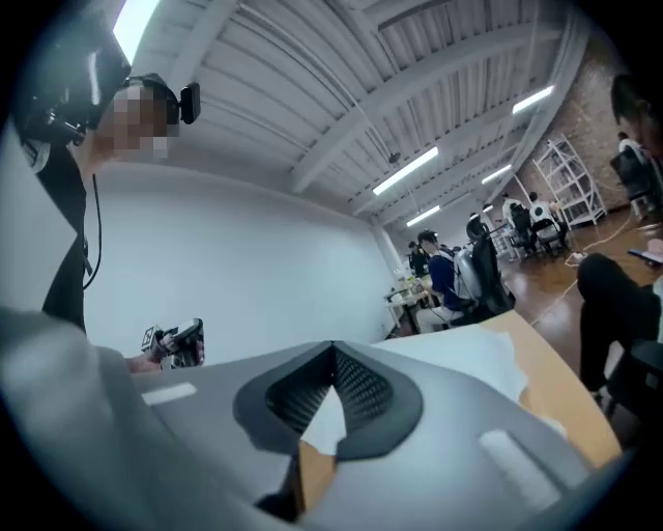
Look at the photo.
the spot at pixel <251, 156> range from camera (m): 1.58
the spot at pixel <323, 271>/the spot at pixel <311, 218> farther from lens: spot at pixel <311, 218>
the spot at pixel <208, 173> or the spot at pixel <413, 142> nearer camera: spot at pixel <208, 173>
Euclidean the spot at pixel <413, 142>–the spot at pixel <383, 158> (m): 0.65
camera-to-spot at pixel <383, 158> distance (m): 2.46
